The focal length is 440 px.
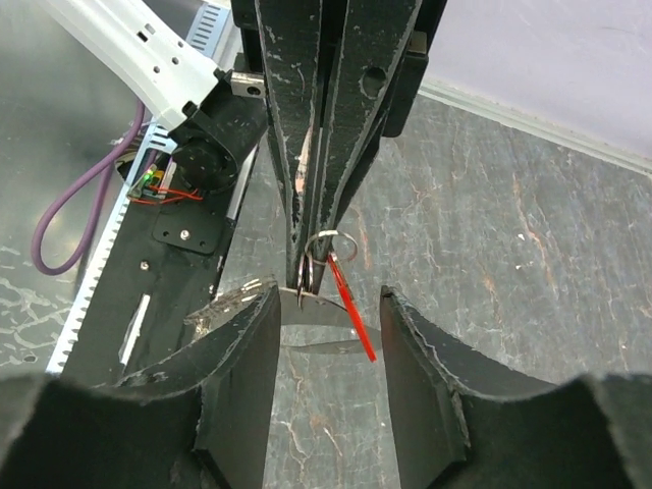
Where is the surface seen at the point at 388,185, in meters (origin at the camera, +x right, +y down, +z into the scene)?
(0.084, -0.078, 0.586)

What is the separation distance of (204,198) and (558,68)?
0.558 metres

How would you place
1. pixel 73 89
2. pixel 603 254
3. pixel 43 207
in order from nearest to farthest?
1. pixel 43 207
2. pixel 73 89
3. pixel 603 254

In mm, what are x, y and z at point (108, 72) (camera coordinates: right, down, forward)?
(-262, -207, 535)

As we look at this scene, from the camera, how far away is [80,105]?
0.512 m

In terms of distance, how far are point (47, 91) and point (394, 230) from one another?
44.1 centimetres

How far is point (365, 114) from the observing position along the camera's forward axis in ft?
0.461

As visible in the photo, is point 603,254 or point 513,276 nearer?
point 513,276

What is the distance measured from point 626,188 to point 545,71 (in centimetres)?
23.1

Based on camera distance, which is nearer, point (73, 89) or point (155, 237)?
point (155, 237)

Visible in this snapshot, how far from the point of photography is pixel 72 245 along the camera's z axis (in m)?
0.461

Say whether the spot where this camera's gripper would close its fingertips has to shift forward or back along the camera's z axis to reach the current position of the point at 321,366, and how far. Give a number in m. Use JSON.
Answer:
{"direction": "forward", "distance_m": 0.337}

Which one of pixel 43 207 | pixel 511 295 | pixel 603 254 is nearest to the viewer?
pixel 43 207

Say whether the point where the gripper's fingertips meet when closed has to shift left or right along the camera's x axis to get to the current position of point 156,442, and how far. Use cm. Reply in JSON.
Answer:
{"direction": "left", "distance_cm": 2.1}

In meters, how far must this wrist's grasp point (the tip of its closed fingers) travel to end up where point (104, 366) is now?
0.370

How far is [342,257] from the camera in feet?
1.754

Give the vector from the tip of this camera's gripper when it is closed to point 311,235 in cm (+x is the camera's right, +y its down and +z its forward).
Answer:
(-0.7, -2.0, 0.6)

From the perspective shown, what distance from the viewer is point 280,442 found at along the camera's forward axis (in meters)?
0.451

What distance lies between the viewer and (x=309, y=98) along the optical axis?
13.9cm

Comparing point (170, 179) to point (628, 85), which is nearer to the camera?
point (170, 179)

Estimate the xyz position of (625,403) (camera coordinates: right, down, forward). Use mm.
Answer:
(23, 12, 32)

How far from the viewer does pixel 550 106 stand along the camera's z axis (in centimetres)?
73.0

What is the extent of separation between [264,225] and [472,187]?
11.85 inches

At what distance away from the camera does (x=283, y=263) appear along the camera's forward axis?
20.24 inches

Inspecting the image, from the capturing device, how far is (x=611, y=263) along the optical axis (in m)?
0.638

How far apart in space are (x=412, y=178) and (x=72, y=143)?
41.4 centimetres

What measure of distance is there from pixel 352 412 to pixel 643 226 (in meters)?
0.555
